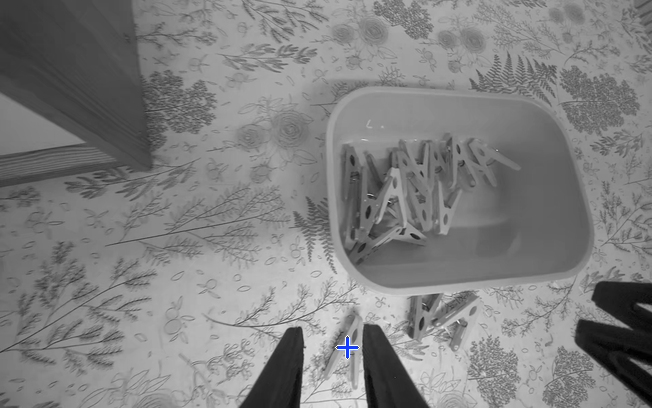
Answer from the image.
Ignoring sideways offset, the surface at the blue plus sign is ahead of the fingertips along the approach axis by 6.8 cm.
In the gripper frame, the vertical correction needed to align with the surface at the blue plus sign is 11.5 cm down.
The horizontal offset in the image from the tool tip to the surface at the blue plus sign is 1.8 cm right.
